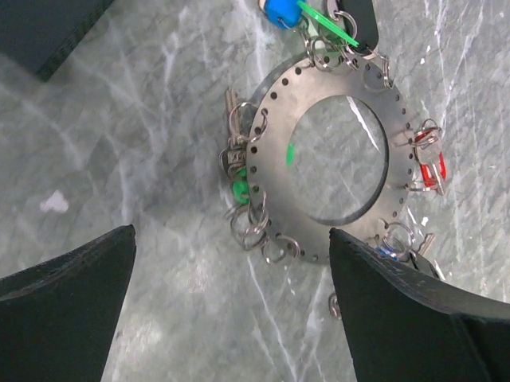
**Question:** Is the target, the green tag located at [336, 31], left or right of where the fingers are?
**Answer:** right

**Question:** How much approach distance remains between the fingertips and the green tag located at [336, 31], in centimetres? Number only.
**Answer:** 11.8

